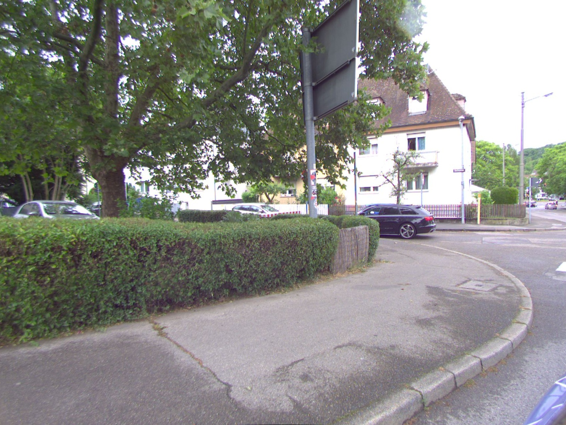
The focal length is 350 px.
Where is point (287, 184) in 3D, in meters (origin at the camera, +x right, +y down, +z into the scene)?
(0.15, -0.88, 11.45)

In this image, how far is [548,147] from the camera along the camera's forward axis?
79.0 m

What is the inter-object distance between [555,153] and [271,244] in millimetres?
85807

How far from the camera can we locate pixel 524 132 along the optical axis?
92.3ft

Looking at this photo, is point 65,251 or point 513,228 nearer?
point 65,251

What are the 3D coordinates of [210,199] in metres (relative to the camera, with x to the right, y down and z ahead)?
(-7.47, -1.24, 36.12)

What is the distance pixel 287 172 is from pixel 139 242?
7.38 meters

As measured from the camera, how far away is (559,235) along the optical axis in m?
15.7

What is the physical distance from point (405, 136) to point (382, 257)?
64.3 feet

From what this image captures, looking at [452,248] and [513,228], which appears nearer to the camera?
[452,248]

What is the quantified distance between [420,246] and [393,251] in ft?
5.58

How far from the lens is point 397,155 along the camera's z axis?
76.1ft

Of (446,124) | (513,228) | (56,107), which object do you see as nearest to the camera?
(56,107)

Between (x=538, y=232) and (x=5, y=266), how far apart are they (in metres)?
20.6

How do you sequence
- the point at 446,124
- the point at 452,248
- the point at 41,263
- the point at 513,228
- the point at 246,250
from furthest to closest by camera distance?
1. the point at 446,124
2. the point at 513,228
3. the point at 452,248
4. the point at 246,250
5. the point at 41,263

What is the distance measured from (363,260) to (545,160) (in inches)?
3659

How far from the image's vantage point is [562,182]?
69650 mm

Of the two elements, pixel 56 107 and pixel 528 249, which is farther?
pixel 528 249

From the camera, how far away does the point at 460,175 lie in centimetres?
2462

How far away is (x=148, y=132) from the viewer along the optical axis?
7615 millimetres

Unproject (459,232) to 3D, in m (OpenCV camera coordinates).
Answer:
(8.56, 0.95, 17.00)

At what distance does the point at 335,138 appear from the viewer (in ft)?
30.6

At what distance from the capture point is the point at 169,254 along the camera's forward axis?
427 cm
